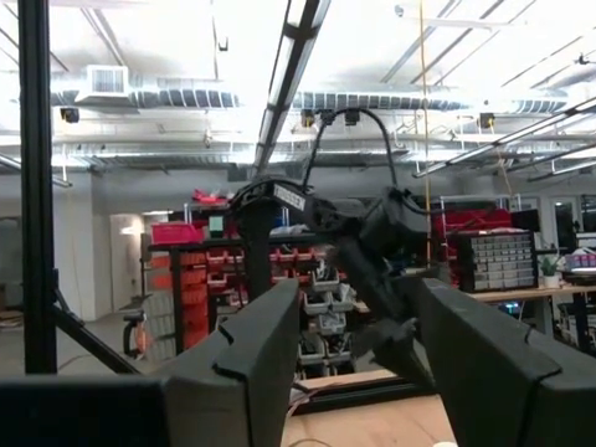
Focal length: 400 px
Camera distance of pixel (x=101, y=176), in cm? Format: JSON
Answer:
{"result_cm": 550}
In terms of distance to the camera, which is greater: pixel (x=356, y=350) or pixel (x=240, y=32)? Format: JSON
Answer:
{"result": "pixel (x=240, y=32)"}
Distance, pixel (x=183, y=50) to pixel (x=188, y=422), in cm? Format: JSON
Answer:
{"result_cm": 402}
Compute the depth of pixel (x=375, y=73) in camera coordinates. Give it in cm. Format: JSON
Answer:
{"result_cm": 412}
